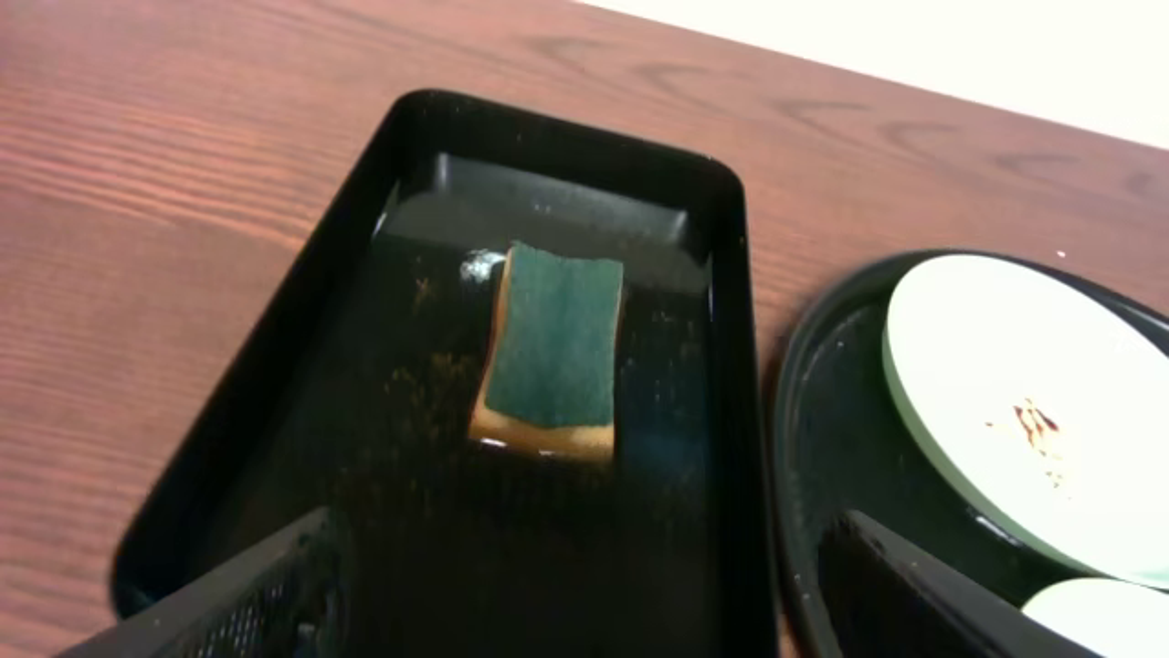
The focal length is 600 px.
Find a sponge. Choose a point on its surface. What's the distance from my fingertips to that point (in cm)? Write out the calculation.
Where the fingertips would meet: at (582, 540), depth ~ 9.5 cm
Sponge: at (541, 413), depth ~ 21.7 cm
Ahead = object depth - fingertip depth = 21.7 - 9.5 = 12.2 cm
Right of the fingertips ~ -1.6 cm
Down from the fingertips ~ -0.3 cm
Total distance = sqrt(ahead**2 + right**2 + down**2) = sqrt(12.2**2 + (-1.6)**2 + (-0.3)**2) = 12.3 cm
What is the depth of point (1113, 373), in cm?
32.8
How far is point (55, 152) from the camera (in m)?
0.279
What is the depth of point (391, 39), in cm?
40.1
